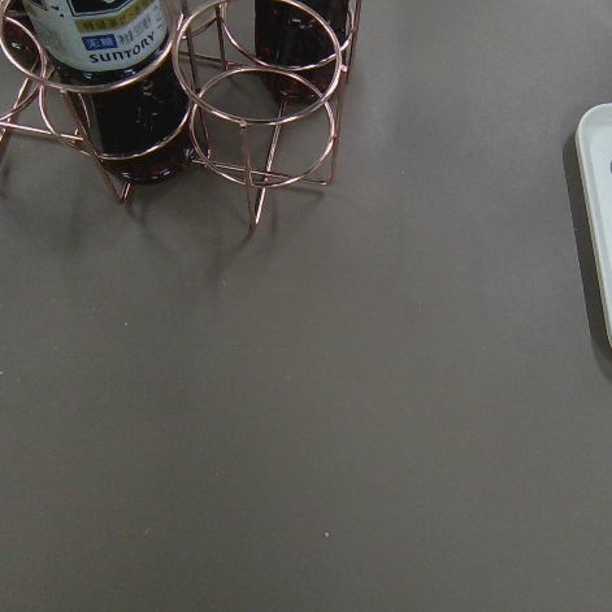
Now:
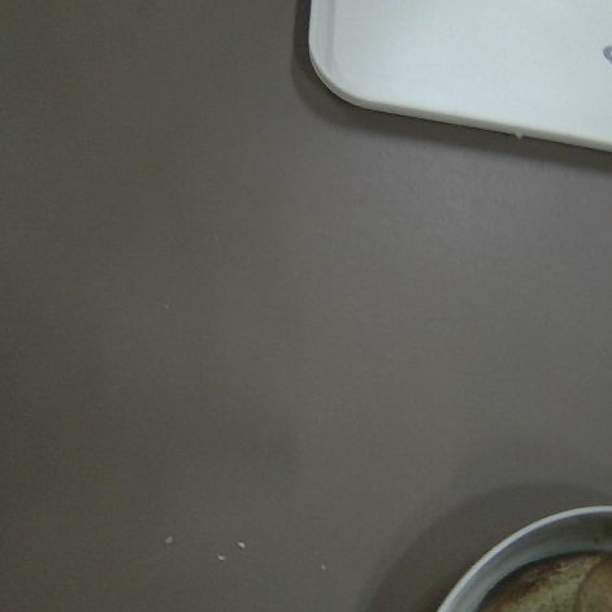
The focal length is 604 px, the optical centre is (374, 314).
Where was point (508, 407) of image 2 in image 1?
out of view
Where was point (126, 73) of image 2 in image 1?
[528, 440]
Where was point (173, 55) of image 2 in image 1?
[552, 418]
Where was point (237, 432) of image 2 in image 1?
out of view
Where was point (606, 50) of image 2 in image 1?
out of view
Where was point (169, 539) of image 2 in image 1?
out of view
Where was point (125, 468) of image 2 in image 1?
out of view
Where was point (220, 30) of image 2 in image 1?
[576, 389]
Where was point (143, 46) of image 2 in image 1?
[533, 415]
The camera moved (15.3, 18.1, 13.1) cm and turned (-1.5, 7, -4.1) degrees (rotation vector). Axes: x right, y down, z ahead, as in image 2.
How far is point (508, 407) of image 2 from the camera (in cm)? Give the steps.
In image 1: out of view, so can't triangulate
Estimated depth ≈ 27.0 cm
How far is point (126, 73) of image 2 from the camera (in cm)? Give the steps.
In image 1: (528, 440)
Lens distortion: small
Corrected for the turn = (528, 440) rotated by (1.5, -7, 4.1) degrees = (442, 429)
Shift in y = 429 - 73 = 356 px
Pixels from centre = 429 - 314 = 115 px
Depth = (focal length * move down - pixels from centre * move ahead) / shift = (604 * 18.1 - 115 * 13.1) / 356 = (10932.4 - 1506.5) / 356 = 9425.9 / 356 = 26.5 cm
